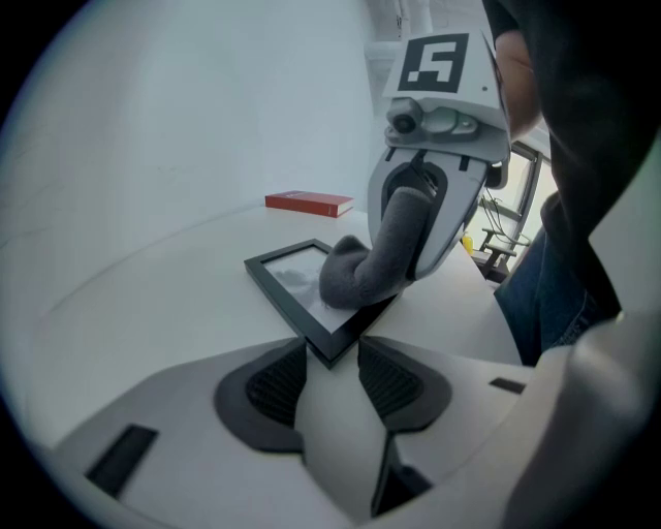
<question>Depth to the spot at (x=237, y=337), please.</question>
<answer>The camera is 10.9 cm from the spot at (x=237, y=337).</answer>
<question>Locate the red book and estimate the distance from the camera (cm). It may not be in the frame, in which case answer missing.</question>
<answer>(x=307, y=204), 42.7 cm</answer>
